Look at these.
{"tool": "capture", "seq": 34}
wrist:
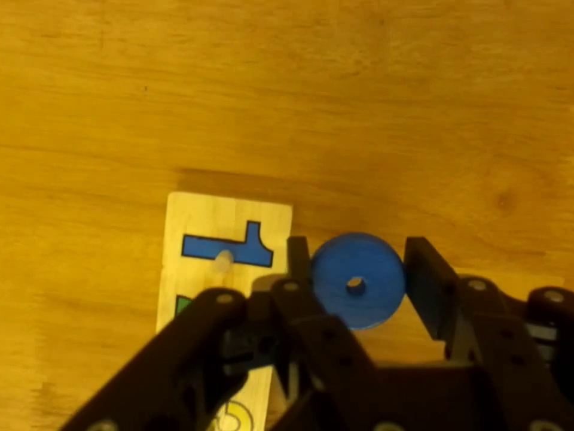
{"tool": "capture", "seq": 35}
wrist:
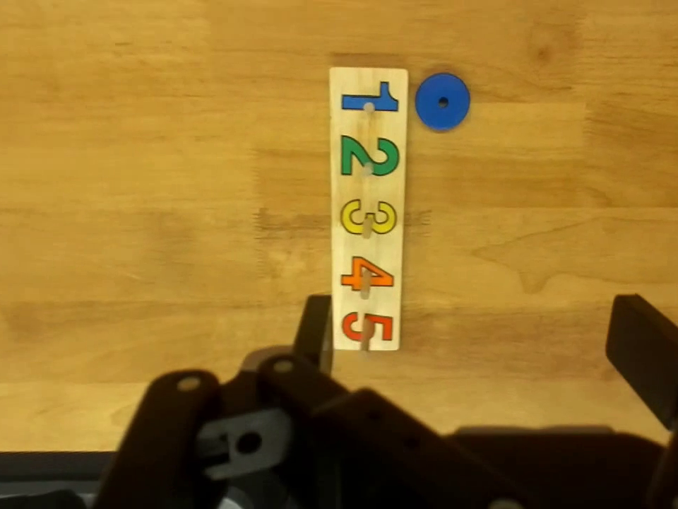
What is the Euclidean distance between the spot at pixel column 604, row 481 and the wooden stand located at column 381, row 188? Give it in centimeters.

32.2 cm

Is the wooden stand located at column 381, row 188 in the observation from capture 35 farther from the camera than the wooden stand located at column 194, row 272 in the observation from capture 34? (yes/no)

yes

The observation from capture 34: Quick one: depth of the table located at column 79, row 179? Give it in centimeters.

19.7 cm

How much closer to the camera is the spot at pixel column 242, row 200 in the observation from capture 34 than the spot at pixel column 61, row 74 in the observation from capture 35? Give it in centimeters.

19.6 cm

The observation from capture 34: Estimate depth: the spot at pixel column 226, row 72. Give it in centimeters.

18.9 cm

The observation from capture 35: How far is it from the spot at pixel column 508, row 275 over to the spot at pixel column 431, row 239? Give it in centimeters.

7.0 cm

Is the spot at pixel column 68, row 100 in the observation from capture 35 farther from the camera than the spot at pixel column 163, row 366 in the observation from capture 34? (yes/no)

yes

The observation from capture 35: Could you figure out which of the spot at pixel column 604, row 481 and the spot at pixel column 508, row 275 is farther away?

the spot at pixel column 508, row 275

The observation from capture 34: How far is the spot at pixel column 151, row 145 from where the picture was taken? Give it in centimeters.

19.4 cm

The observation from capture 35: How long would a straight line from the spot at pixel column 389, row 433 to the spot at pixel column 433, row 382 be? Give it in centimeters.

37.3 cm

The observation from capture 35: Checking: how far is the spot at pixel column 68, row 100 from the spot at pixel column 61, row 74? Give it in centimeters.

1.8 cm

